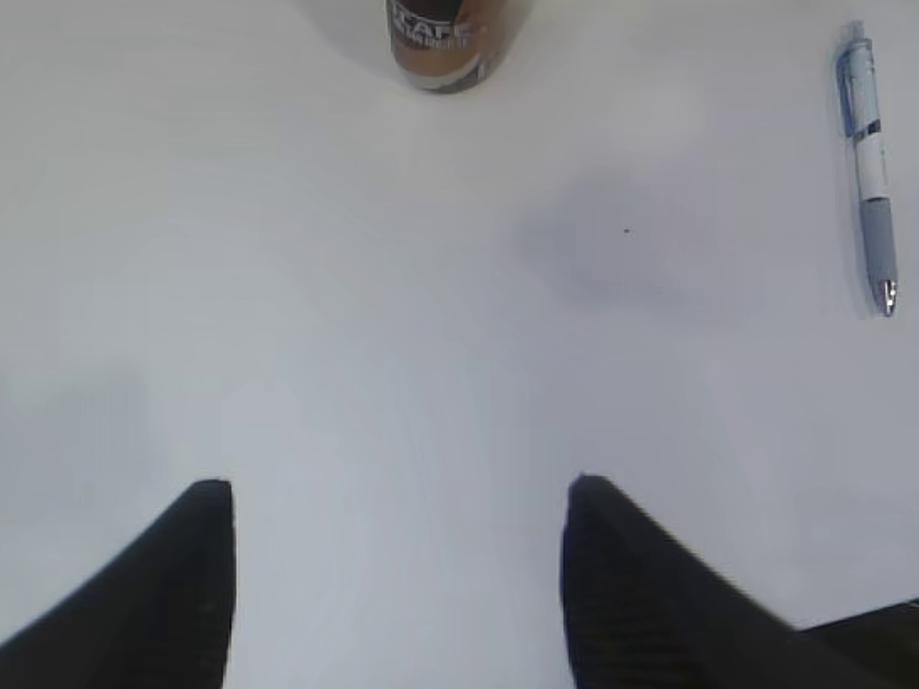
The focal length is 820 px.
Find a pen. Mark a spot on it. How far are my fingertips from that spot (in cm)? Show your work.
Where the fingertips would meet: pixel (399, 537), depth: about 12.0 cm
Pen: pixel (857, 61), depth: about 40.6 cm
Forward = object depth - fingertip depth = 40.6 - 12.0 = 28.6 cm
Right of the fingertips: about 22.9 cm
Down from the fingertips: about -15.8 cm
Straight-line distance = sqrt(forward^2 + right^2 + down^2) = sqrt(28.6^2 + 22.9^2 + (-15.8)^2) = 39.9 cm
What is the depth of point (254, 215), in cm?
42.0
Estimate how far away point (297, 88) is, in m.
0.433
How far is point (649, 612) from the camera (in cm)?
8.7
